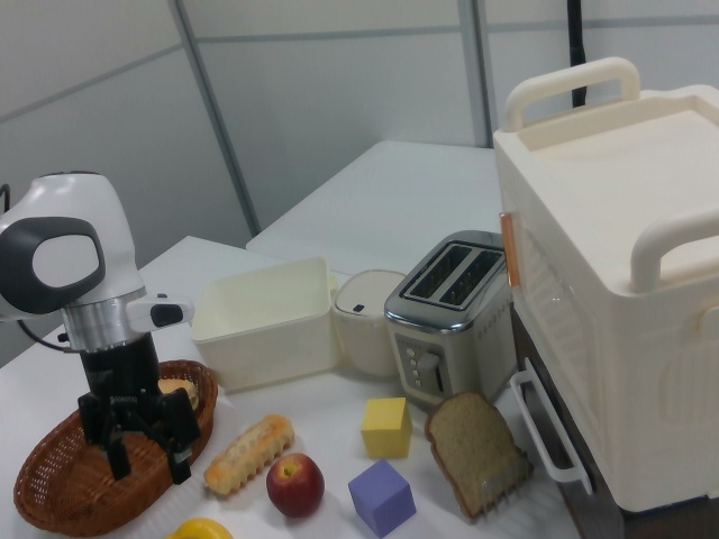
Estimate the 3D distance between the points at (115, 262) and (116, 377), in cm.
12.1
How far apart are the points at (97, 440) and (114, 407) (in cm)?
6.6
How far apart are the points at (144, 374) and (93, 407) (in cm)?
10.1
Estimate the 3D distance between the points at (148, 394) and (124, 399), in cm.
3.5
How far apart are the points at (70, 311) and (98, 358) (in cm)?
5.6
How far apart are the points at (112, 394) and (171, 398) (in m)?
0.060
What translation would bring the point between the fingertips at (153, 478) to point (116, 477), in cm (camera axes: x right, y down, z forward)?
-4.6, 0.2, 1.2
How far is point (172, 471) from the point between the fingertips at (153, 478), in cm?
5.0
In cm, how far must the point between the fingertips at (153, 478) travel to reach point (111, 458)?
5.4
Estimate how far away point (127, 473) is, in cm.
79.3
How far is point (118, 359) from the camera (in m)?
0.708
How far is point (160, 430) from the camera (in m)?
0.731
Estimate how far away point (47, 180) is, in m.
0.668
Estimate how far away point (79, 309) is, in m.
0.689
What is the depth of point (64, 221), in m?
0.640
